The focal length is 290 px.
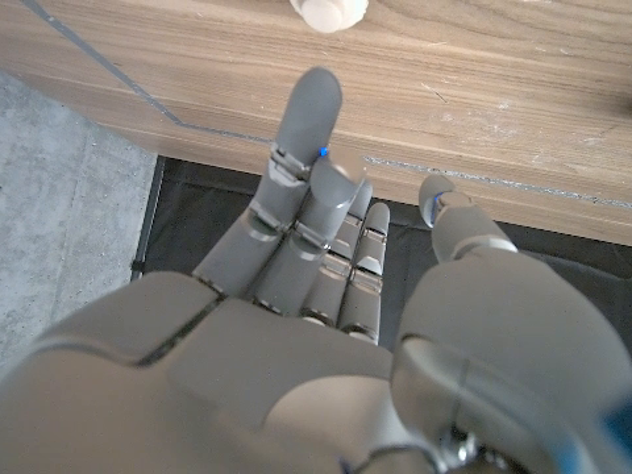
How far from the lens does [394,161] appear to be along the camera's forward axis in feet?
1.480

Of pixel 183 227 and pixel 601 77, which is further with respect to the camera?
pixel 183 227

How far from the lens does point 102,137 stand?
650 mm

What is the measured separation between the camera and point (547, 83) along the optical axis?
218 mm

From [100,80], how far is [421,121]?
41.3 centimetres

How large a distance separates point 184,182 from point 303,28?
0.644 m

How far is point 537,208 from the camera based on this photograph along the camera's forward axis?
1.689 ft

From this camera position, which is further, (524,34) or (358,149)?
(358,149)

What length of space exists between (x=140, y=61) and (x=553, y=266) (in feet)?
2.782

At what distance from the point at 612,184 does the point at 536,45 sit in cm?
29.5

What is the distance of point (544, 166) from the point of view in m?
0.352

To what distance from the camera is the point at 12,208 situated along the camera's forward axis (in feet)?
1.699

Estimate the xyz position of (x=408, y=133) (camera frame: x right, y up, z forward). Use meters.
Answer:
(0.113, 0.115, 0.351)

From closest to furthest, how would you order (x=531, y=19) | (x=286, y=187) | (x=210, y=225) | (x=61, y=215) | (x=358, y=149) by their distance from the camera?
(x=286, y=187), (x=531, y=19), (x=358, y=149), (x=61, y=215), (x=210, y=225)

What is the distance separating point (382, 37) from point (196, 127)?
372 mm

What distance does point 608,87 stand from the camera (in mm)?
206

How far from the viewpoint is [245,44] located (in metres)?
0.266

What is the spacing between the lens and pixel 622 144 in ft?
0.878

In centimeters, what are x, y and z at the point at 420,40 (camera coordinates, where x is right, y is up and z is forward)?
(7.6, 13.1, 21.1)

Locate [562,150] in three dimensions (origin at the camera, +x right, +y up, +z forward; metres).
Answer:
(0.273, 0.088, 0.306)

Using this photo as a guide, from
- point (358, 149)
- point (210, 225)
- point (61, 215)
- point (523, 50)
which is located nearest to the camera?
point (523, 50)

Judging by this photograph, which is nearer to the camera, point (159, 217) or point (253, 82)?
point (253, 82)

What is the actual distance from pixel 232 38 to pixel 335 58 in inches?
3.52
